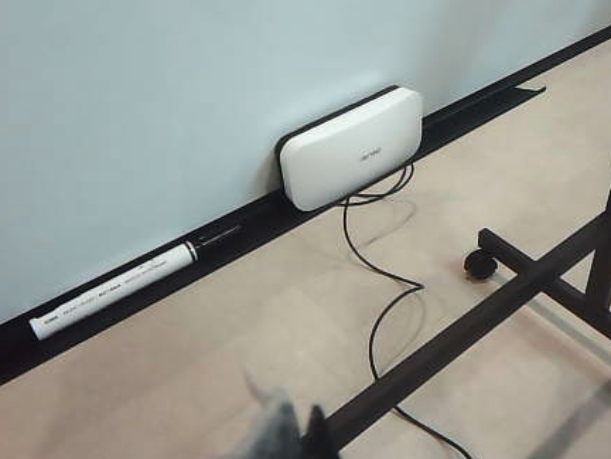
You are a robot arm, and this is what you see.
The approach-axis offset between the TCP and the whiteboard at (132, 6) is 11.4 inches.
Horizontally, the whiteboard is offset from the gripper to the left.
